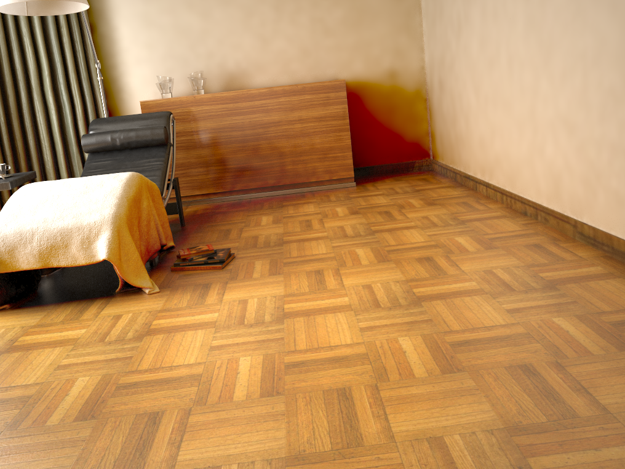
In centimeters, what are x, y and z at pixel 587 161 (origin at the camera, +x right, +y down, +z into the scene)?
(123, -33, 242)

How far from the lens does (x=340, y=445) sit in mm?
1334

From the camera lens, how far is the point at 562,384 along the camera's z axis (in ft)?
4.83

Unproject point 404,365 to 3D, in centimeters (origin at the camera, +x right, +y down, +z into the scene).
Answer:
(27, 39, 165)

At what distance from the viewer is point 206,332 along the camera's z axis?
6.67 feet

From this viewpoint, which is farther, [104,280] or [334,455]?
[104,280]

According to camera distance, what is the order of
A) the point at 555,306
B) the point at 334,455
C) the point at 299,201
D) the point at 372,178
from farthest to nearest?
1. the point at 372,178
2. the point at 299,201
3. the point at 555,306
4. the point at 334,455

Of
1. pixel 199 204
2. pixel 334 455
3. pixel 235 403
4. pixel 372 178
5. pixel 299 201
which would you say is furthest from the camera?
pixel 372 178

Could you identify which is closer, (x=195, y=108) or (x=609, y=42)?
(x=609, y=42)

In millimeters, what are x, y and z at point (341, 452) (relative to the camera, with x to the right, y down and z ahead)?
(66, 502, 1308)

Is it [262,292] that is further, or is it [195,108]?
[195,108]

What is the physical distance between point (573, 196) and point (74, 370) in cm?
225

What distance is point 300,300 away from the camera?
2.24 m

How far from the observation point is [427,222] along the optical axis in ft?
10.5

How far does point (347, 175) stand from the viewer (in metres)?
4.54

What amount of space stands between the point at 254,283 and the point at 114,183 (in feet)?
2.90

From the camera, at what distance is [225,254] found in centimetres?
285

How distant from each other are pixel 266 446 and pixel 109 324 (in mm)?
1117

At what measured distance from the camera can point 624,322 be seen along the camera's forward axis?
5.78 feet

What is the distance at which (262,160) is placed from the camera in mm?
4475

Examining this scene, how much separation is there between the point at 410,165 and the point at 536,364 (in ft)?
11.7

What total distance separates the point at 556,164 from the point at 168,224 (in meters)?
2.14

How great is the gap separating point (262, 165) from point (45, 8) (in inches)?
78.3
